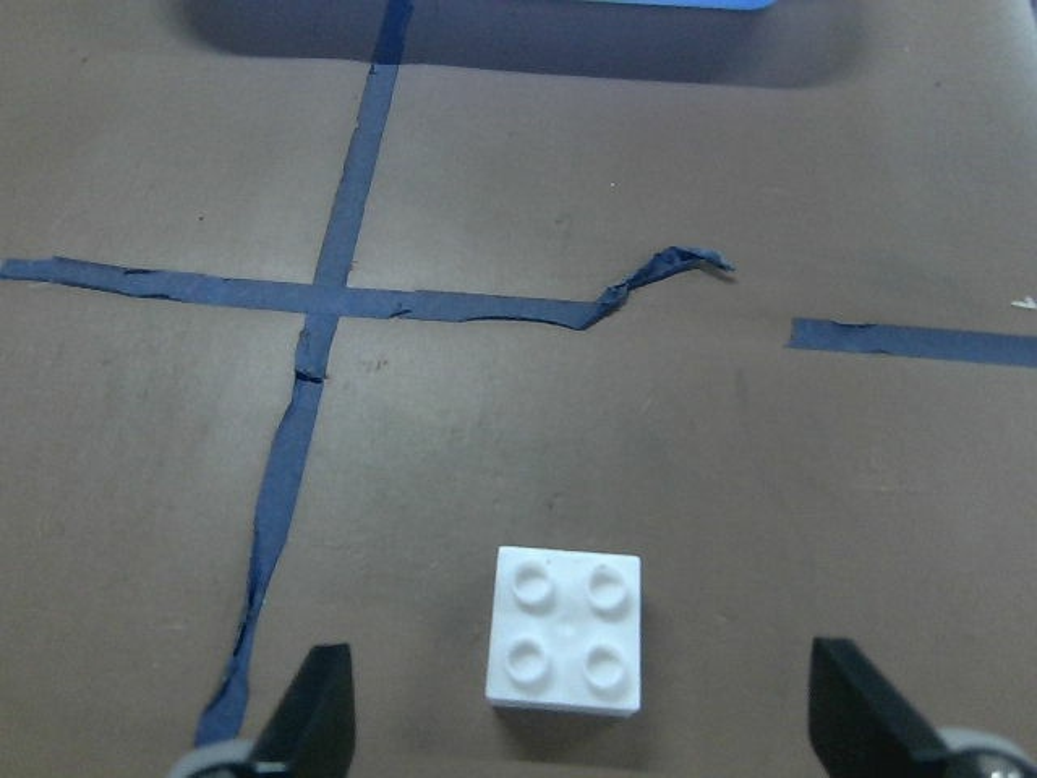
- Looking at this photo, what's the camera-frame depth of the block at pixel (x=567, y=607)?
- 16.1 centimeters.
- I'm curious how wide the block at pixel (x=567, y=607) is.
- 3.1 centimeters.
